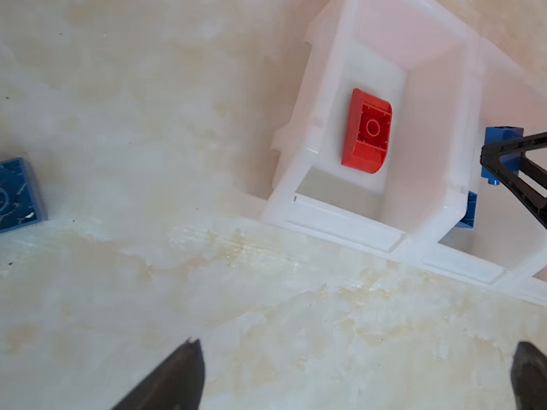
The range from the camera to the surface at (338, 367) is 290 mm.
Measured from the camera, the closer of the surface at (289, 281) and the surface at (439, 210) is the surface at (439, 210).
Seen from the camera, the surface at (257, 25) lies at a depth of 272 mm.
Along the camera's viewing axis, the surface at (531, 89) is 270 mm out.
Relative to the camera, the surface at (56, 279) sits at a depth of 237 mm.
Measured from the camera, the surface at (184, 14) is 257 mm away.
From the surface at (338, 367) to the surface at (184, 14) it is 272 mm.
